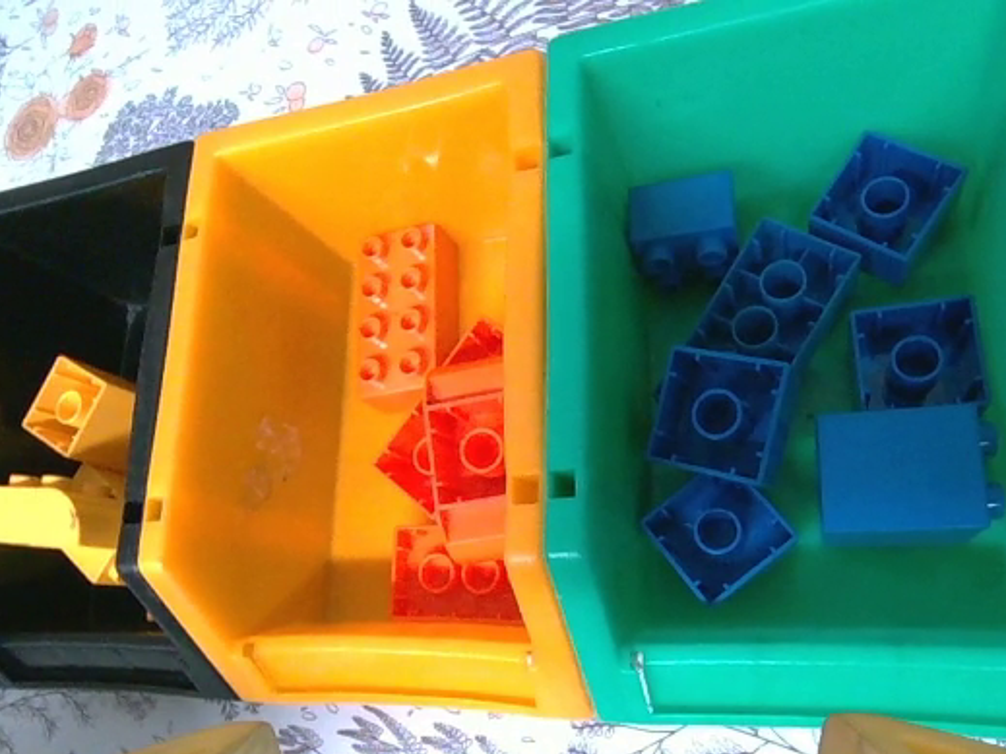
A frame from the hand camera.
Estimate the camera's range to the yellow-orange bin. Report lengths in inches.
Approx. 9.9 inches
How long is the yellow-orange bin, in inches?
Approx. 7.1 inches
